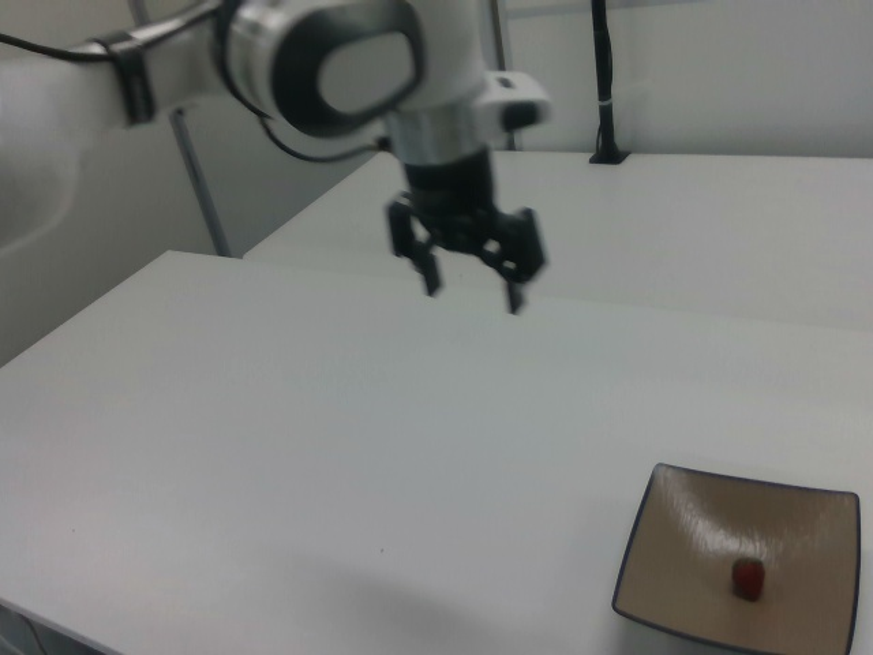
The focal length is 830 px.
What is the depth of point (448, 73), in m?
0.605
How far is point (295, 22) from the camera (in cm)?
52.9
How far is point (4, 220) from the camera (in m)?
0.459
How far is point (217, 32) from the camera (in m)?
0.593
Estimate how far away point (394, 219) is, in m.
0.751
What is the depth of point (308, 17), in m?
0.530
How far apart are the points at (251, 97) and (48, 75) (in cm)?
13.0
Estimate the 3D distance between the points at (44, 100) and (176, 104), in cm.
14.1
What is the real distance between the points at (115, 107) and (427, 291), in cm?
32.8
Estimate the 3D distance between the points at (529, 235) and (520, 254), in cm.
1.8
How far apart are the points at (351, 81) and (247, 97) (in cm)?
9.0
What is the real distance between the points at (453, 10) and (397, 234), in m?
0.231
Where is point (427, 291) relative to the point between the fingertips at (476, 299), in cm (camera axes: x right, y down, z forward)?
-4.7, -0.8, 1.3
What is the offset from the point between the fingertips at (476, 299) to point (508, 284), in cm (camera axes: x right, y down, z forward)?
2.5, -1.1, -5.2
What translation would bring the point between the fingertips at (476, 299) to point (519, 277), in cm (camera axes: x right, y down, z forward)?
3.4, -1.7, -6.0
